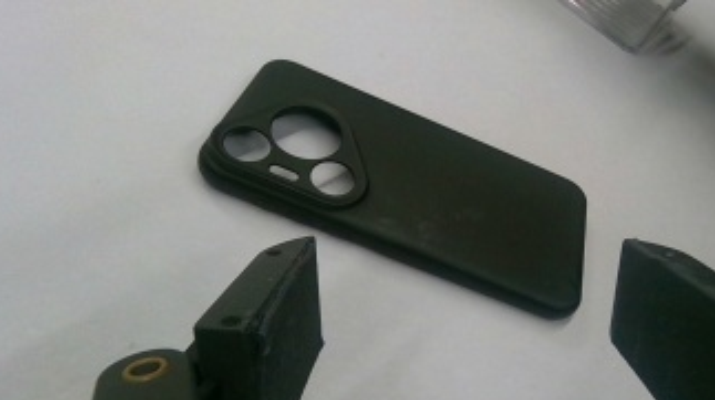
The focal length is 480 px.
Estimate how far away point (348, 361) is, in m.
0.17
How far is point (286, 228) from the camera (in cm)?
18.7
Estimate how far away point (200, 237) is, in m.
0.18
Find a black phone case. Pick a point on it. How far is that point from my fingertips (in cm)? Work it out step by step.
Where the fingertips would meet: at (461, 274), depth ≈ 11.2 cm
Black phone case: at (452, 206), depth ≈ 20.6 cm
Ahead = object depth − fingertip depth = 20.6 − 11.2 = 9.4 cm
Right of the fingertips ≈ 0.5 cm
Down from the fingertips ≈ -2.7 cm
Distance = √(ahead² + right² + down²) = √(9.4² + 0.5² + (-2.7)²) = 9.8 cm
